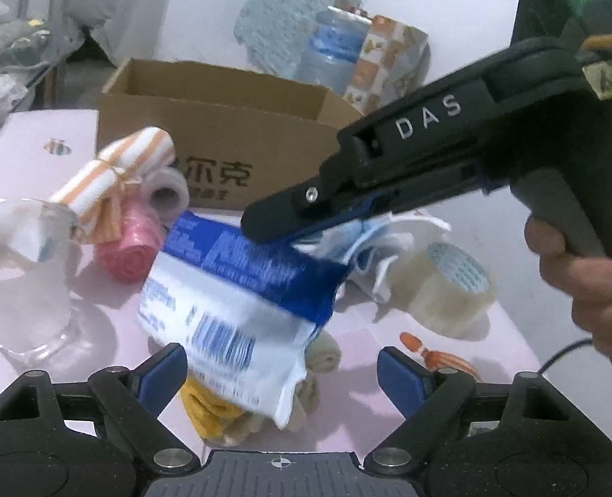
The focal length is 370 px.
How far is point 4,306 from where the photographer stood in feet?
0.460

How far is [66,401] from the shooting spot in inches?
2.96

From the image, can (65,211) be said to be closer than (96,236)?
Yes

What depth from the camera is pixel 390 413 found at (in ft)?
0.782

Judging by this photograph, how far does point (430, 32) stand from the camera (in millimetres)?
1027

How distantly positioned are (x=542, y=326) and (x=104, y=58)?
10.983ft

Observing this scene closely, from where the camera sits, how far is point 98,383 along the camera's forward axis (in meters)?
0.081

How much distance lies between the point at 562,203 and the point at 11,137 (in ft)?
1.918

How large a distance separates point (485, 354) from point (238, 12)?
2.712 metres

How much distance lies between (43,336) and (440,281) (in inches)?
12.05

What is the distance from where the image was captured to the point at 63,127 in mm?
431

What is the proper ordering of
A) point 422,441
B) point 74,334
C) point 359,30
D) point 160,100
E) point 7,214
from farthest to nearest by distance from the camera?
point 359,30 > point 160,100 > point 74,334 > point 7,214 > point 422,441

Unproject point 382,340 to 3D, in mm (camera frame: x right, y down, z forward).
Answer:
(64, 76, 298)

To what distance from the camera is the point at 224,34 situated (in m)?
2.331

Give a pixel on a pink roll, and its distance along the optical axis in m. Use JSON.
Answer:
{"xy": [128, 244], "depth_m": 0.233}

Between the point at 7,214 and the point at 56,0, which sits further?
the point at 56,0

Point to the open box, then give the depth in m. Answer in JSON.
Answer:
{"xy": [221, 137], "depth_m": 0.324}

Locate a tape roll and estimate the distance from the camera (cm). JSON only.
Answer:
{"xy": [449, 284], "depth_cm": 30.7}

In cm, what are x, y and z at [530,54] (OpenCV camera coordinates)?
(6.2, -5.3, 7.7)

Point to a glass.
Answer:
(20,279)

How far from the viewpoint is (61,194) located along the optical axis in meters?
0.190

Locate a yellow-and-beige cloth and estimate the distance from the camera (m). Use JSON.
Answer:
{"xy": [221, 412], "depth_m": 0.163}

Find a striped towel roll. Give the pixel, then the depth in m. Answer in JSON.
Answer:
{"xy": [119, 175], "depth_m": 0.234}
